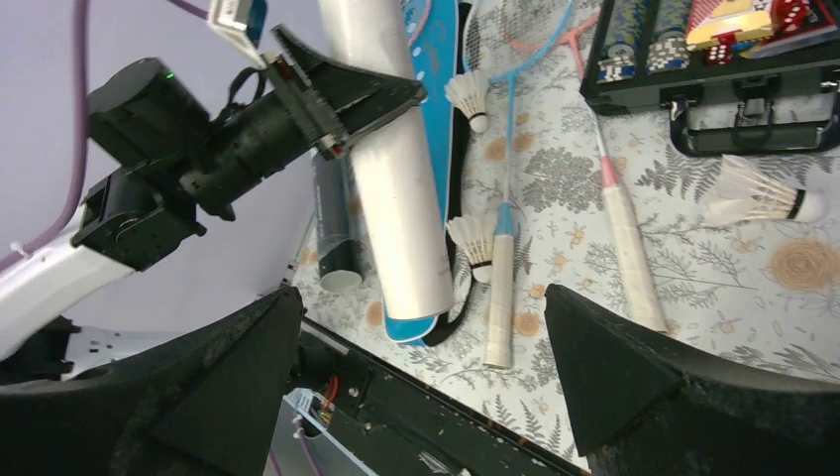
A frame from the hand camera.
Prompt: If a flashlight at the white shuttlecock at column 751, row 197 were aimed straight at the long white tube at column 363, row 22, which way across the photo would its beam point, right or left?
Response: left

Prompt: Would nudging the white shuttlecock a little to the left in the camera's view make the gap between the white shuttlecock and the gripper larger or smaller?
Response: smaller

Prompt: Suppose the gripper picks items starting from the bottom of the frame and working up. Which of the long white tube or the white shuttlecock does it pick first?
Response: the white shuttlecock

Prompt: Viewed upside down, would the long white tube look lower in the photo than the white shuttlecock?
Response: yes

